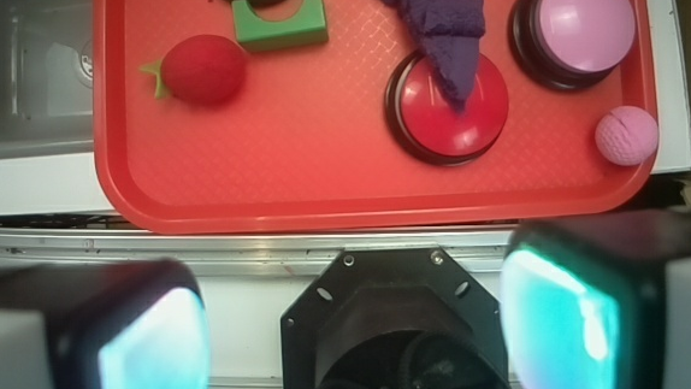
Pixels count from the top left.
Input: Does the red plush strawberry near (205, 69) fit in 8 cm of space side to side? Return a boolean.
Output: true
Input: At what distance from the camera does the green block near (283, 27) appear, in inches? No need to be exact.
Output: 10
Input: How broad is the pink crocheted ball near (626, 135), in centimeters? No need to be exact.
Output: 4
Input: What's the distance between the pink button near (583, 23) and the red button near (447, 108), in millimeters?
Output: 109
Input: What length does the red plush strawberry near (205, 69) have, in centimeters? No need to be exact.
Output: 7
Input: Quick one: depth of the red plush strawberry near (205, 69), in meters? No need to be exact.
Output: 0.25
